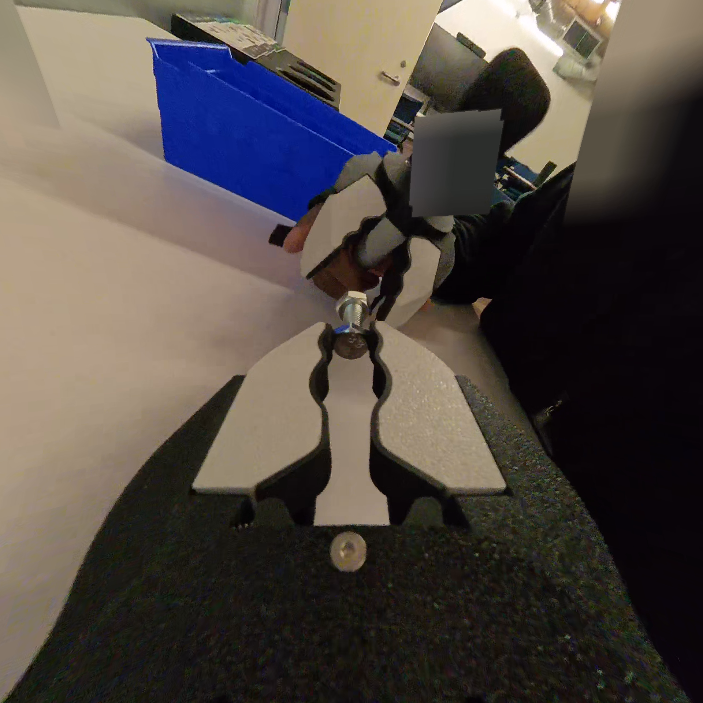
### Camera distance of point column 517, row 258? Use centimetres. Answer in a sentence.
Looking through the camera, point column 517, row 258 is about 38.5 cm away.

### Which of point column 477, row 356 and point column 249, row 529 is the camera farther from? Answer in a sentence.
Between point column 249, row 529 and point column 477, row 356, the one that lies farther from the camera is point column 477, row 356.

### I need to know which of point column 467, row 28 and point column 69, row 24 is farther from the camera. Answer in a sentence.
Comparing point column 467, row 28 with point column 69, row 24, the object at greater depth is point column 467, row 28.

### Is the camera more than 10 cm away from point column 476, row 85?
yes

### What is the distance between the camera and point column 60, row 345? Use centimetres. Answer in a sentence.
The z-distance from the camera to point column 60, row 345 is 16.4 cm.

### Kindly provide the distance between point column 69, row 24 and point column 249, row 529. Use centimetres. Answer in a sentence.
The 3D distance between point column 69, row 24 and point column 249, row 529 comes to 85.2 cm.

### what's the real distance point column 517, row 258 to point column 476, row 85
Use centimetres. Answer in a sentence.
The actual distance between point column 517, row 258 and point column 476, row 85 is close to 26.2 cm.

